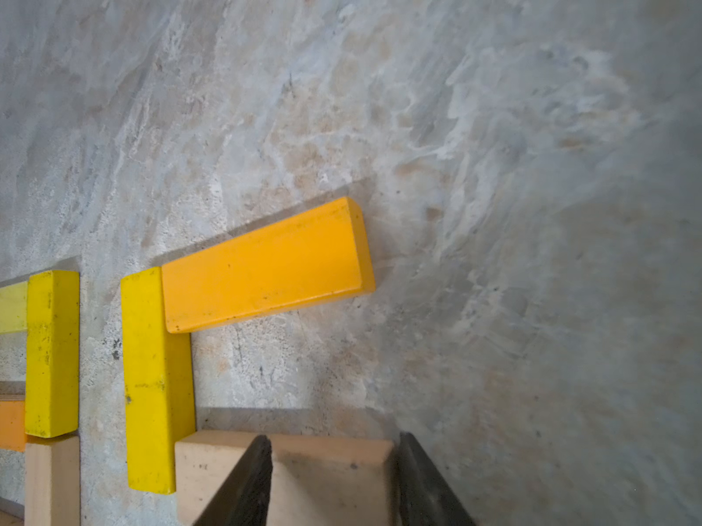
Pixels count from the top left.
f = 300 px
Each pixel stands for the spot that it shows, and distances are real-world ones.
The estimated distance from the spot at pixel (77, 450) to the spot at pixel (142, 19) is 24.8 centimeters.
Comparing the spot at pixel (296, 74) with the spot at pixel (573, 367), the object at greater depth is the spot at pixel (296, 74).
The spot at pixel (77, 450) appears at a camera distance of 16.0 centimeters.
